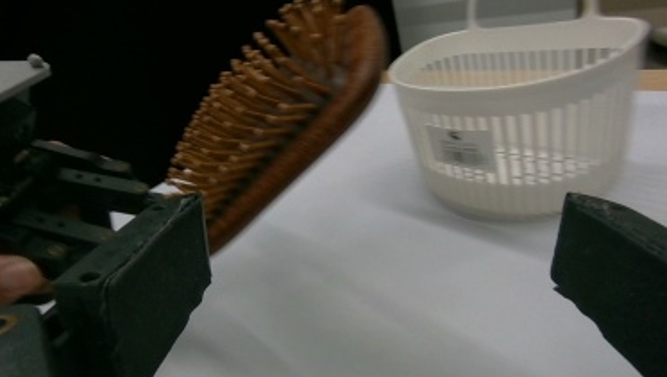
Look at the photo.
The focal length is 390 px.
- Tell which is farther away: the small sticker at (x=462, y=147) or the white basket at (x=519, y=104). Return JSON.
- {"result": "small sticker"}
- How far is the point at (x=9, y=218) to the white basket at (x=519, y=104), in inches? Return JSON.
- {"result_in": 10.6}
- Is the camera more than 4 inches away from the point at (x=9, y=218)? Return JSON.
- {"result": true}
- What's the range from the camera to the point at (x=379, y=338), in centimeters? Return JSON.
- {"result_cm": 22.3}
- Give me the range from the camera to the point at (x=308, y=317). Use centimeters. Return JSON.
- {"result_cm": 25.3}
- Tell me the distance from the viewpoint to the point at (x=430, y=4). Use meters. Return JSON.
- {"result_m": 1.522}
